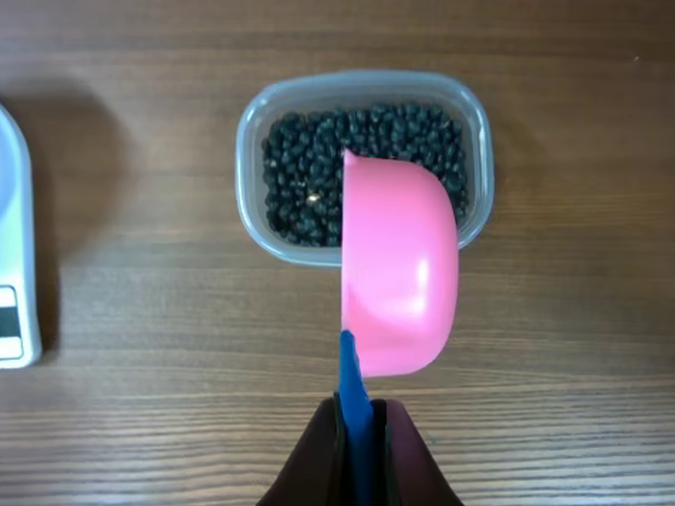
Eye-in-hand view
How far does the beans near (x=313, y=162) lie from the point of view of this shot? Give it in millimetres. 315 mm
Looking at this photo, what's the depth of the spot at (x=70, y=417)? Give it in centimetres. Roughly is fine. 37 cm
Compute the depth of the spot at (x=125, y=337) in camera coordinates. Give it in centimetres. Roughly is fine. 37 cm
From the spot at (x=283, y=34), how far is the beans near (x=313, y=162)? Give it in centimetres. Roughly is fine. 13 cm
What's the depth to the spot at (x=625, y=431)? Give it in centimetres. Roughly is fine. 35 cm
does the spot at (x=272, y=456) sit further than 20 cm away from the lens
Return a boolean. True
